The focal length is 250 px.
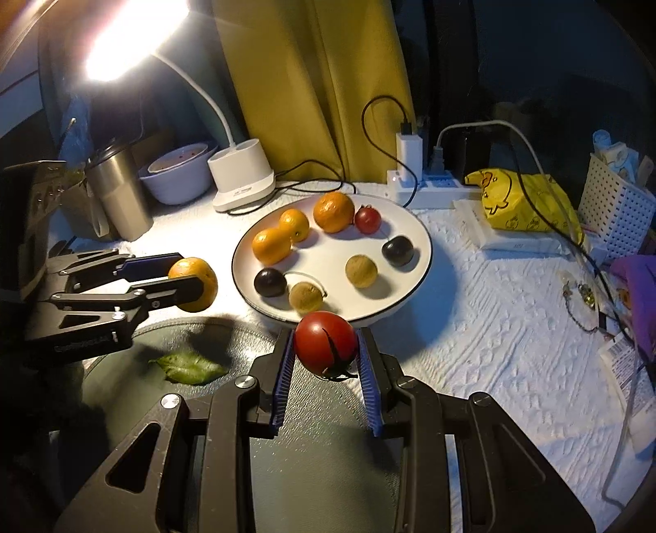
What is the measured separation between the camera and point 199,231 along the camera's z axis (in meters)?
0.325

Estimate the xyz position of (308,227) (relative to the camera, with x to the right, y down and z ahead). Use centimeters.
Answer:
(-1.7, -4.2, 25.7)

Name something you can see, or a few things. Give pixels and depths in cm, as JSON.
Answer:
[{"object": "steel tumbler", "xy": [119, 197], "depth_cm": 28.2}, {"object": "red tomato", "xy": [325, 342], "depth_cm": 10.4}]

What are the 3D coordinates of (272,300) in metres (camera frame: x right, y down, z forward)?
(-0.043, 0.026, 0.203)

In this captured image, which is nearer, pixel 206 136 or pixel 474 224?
pixel 474 224

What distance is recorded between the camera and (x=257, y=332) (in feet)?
0.631

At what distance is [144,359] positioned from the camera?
17.6 cm

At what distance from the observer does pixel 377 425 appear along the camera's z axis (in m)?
0.066

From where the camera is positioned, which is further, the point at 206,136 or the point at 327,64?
the point at 206,136

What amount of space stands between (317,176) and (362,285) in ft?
0.875

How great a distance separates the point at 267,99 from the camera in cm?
30.6

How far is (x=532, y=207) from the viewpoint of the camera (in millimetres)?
172

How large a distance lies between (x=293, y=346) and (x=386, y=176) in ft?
1.036

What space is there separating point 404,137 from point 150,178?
15.07 inches

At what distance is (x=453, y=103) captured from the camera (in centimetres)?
28.0

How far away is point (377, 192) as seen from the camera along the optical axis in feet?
1.135

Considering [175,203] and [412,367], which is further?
[175,203]

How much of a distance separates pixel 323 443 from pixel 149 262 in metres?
0.182
